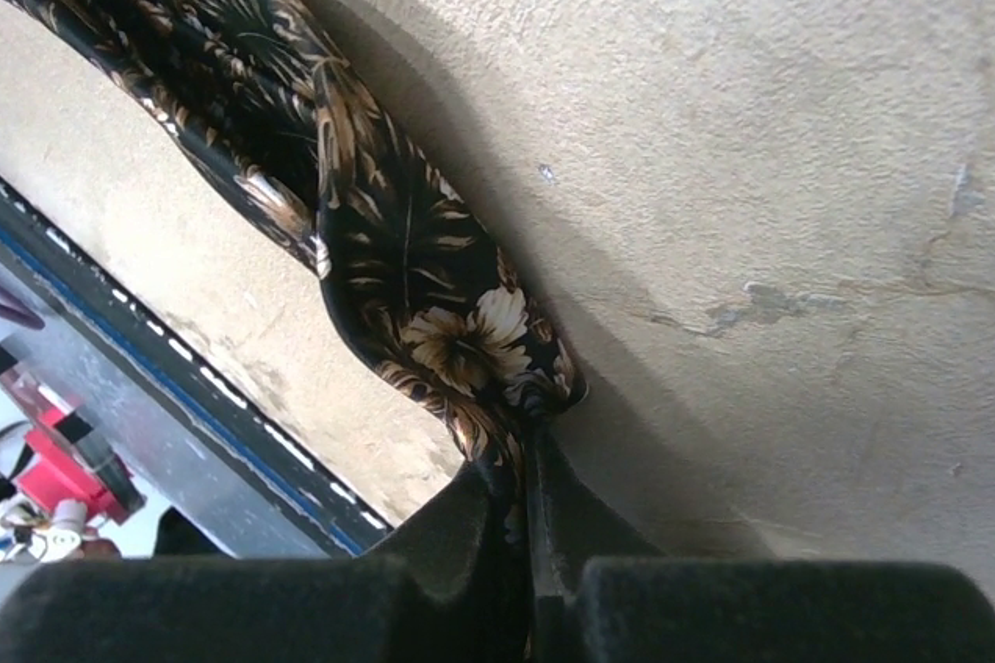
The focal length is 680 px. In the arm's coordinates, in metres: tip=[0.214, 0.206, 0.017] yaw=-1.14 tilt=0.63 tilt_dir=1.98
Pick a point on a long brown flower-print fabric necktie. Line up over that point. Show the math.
Long brown flower-print fabric necktie: pixel (215, 47)
Where the gripper would land: (527, 424)
Offset right in the image ~ -0.064 m
Offset up in the image ~ 0.070 m
Image right, in the arm's axes = (cos(yaw), sin(yaw)) = (cos(-1.14), sin(-1.14)) = (0.418, -0.909)
Image up, in the arm's axes = (-sin(yaw), cos(yaw)) = (0.909, 0.418)
Move = offset right * image right + offset up * image up = -0.064 * (0.418, -0.909) + 0.070 * (0.909, 0.418) = (0.037, 0.087) m
New position = tip + move = (0.214, 0.206) + (0.037, 0.087) = (0.251, 0.293) m
Distance to move = sqrt(0.037**2 + 0.087**2) = 0.095 m
Already lined up (within 0.02 m)? 0.095 >= 0.02, so no
